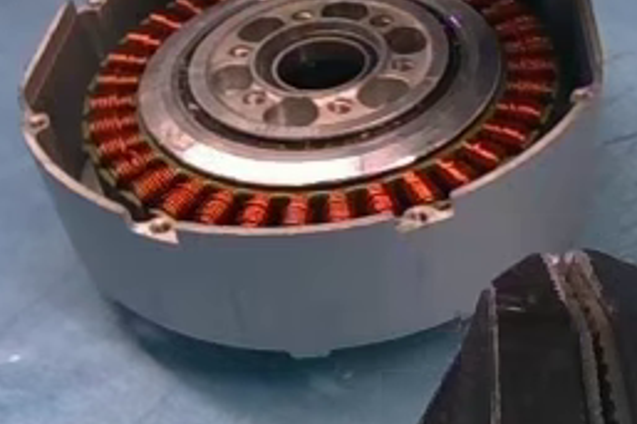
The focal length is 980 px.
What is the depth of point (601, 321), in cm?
8.3
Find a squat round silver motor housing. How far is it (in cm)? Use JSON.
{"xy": [325, 286], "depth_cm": 13.3}
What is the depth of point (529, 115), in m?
0.157
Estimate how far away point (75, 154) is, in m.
0.159
